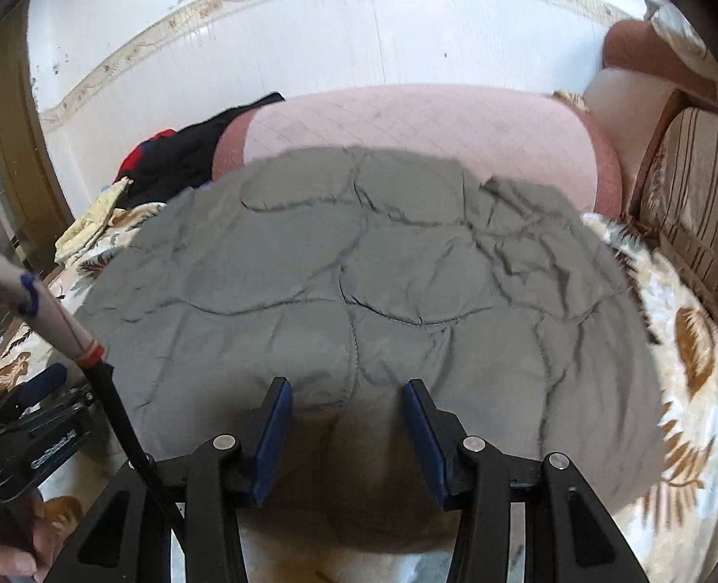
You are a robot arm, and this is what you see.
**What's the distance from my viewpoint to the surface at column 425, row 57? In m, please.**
Approximately 0.528 m

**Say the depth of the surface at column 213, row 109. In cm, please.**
Approximately 62.8 cm

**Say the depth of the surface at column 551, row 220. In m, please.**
Approximately 0.218 m

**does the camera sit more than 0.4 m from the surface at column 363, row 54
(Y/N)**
Y

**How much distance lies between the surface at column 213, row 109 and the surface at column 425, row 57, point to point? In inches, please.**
Approximately 21.9 in

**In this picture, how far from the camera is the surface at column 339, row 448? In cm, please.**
Approximately 10.9 cm

